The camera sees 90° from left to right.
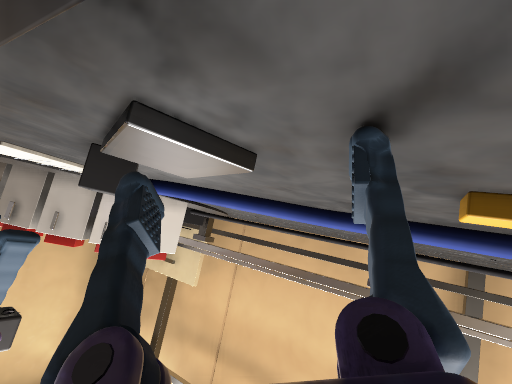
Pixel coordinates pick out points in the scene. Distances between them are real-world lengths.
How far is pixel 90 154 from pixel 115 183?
3.9cm

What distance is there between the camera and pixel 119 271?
86 mm

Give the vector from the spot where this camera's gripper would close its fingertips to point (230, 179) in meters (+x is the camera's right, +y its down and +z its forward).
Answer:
(-0.029, -0.006, 0.190)

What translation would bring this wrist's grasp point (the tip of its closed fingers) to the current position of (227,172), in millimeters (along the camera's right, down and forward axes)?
(-20, -6, 75)

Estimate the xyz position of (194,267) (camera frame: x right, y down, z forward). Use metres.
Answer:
(-0.576, 0.707, 2.398)

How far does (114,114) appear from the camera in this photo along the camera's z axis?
17.4 cm

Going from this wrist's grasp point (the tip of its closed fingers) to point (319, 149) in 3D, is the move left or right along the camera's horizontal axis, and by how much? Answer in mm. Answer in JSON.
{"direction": "right", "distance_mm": 43}

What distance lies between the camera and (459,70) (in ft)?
0.24

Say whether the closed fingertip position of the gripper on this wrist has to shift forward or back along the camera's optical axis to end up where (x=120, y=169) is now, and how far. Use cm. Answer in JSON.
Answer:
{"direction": "forward", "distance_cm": 15.5}

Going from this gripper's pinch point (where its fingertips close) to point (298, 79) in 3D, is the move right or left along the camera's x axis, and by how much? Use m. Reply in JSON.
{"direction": "right", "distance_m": 0.019}

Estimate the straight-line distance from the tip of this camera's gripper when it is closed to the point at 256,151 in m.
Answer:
0.06

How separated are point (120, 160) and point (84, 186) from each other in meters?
0.04

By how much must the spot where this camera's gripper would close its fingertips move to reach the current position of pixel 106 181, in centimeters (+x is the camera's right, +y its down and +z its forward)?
(-16.2, -0.1, 14.8)

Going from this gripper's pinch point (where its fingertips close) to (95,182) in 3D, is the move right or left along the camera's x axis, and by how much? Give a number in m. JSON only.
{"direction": "left", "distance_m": 0.171}

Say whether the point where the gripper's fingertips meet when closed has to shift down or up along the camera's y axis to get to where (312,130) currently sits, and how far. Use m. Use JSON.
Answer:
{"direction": "up", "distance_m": 0.022}

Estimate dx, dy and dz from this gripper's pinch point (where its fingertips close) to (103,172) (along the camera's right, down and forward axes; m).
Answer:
(-0.164, -0.011, 0.147)

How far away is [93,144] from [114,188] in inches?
2.05

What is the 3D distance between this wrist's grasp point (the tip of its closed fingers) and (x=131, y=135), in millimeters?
82

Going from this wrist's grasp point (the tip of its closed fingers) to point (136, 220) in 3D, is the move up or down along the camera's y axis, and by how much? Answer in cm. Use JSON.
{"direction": "down", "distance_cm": 2.2}

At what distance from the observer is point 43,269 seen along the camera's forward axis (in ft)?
8.50
